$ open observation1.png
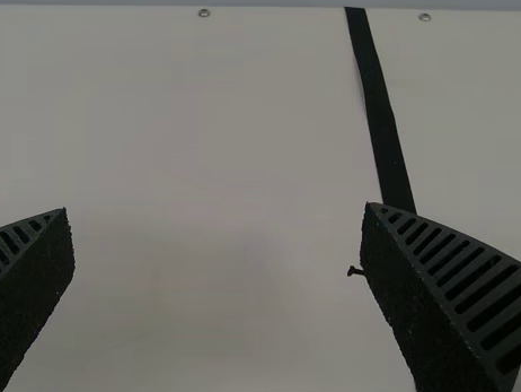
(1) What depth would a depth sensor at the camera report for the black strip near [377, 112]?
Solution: 0.417 meters
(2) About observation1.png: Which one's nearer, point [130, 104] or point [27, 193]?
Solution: point [27, 193]
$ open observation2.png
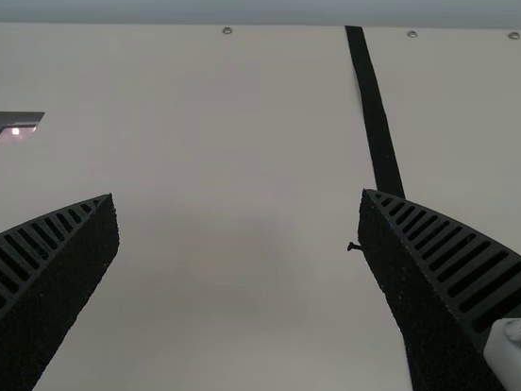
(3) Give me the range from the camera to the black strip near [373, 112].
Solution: 0.411 meters
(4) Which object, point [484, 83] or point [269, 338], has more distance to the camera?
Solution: point [484, 83]
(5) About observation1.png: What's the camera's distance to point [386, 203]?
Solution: 0.349 meters
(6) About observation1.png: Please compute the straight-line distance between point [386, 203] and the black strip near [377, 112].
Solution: 0.107 meters
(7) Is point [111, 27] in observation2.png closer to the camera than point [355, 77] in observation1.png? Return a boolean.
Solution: false
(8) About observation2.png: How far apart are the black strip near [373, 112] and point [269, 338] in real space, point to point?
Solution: 0.272 meters
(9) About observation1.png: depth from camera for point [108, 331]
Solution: 0.275 meters
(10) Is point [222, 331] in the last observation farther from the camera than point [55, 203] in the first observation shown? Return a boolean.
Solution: false
